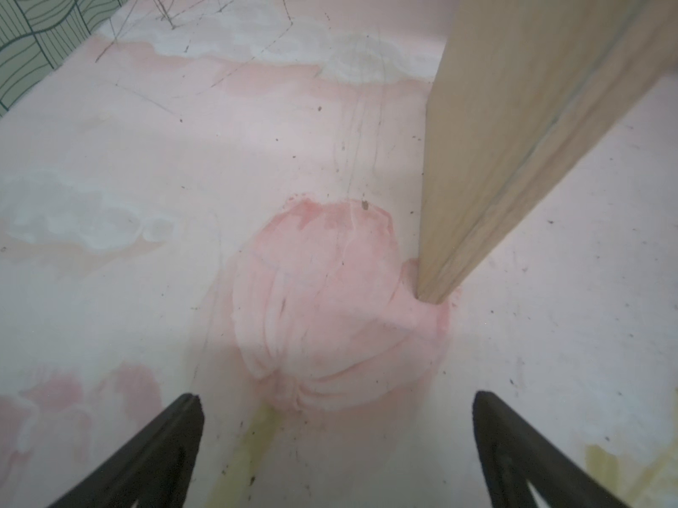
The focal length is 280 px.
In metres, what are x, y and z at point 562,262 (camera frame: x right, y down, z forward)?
(0.120, 0.004, 0.153)

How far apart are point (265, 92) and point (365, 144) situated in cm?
8.7

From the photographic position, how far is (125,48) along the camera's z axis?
0.228 meters

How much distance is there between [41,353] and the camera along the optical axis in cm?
12.7

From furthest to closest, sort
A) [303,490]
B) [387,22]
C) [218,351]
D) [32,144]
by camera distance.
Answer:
[387,22] → [32,144] → [218,351] → [303,490]

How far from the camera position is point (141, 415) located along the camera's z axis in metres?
0.117

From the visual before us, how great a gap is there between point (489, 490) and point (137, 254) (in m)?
0.175

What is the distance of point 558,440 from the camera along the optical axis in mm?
117

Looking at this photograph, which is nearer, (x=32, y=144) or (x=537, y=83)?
(x=537, y=83)

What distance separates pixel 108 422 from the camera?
11.6 cm

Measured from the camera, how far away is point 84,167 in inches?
6.80

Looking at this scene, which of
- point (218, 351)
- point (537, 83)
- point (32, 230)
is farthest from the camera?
point (32, 230)

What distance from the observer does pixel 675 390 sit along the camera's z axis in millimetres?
127

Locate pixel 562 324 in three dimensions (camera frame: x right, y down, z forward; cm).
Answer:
(10.8, 3.2, 13.8)

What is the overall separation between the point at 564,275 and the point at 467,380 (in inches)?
3.07

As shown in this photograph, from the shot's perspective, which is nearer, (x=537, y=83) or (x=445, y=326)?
(x=537, y=83)

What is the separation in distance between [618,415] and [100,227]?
26.2cm

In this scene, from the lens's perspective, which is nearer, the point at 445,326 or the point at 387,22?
the point at 445,326

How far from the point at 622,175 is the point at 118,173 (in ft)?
1.038

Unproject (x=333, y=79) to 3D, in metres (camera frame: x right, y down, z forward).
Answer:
(-0.004, -0.126, 0.217)

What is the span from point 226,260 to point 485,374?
0.133 metres

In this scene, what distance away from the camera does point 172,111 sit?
0.196 meters

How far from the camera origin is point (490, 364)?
0.424 feet
